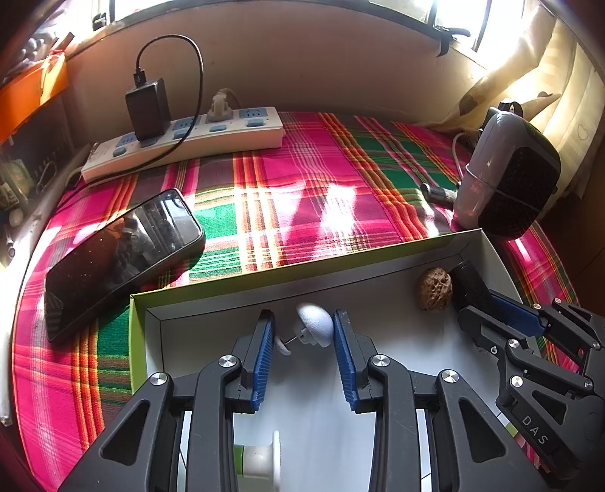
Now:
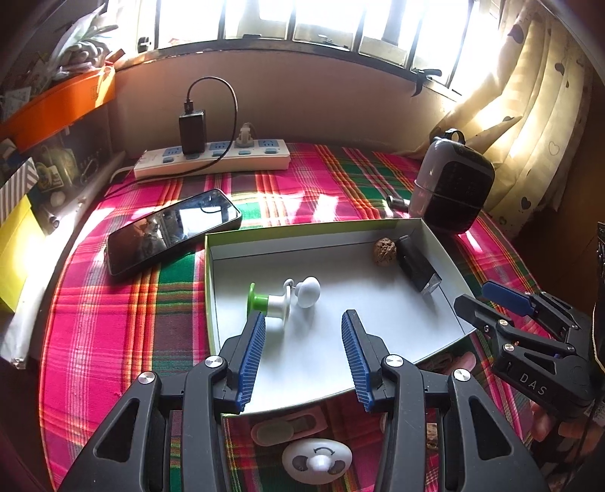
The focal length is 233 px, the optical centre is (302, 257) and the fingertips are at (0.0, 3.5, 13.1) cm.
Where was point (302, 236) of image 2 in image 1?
[308, 278]
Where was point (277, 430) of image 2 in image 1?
out of view
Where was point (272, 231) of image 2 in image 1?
[250, 278]
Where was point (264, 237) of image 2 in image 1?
[237, 288]
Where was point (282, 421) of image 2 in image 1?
out of view
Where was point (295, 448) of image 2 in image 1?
out of view
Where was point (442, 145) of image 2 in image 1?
[508, 121]
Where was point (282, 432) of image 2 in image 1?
out of view
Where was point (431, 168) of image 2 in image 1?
[491, 154]
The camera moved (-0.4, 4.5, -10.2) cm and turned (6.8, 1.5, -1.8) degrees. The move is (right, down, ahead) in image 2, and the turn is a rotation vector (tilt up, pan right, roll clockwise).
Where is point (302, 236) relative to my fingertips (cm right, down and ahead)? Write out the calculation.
In image 1: (308, 278)
Lens distortion: small
Corrected for the turn = (308, 278) rotated by (-6.8, -1.5, 1.8) degrees = (301, 306)
Parallax in y = 306 - 236 = 70 px
Pixels from centre = 306 - 257 = 49 px
Depth = (focal length * move down - pixels from centre * move ahead) / parallax = (233 * 4.5 - 49 * (-10.2)) / 70 = (1048.5 - (-499.8)) / 70 = 1548.3 / 70 = 22.1 cm
Right of the camera = (x - centre x) * depth / focal length = (302 - 302) * 22.1 / 233 = 0.0 cm
Down from the camera = (y - centre y) * depth / focal length = (236 - 257) * 22.1 / 233 = -2.0 cm
Offset = (right, down, depth) - fingertips = (0.0, -2.0, 22.1) - (0.0, 3.5, 13.1) = (0.0, -5.5, 9.0) cm
Between the fingers? no
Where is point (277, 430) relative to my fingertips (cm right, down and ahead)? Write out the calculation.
In image 1: out of view, so can't triangulate
Depth ~ 11.3 cm
Right of the camera ~ -1.5 cm
Down from the camera ~ 10.5 cm
Offset = (right, down, depth) - fingertips = (-1.5, 10.5, 11.3) - (0.0, 3.5, 13.1) = (-1.5, 7.0, -1.8) cm
Between the fingers? no
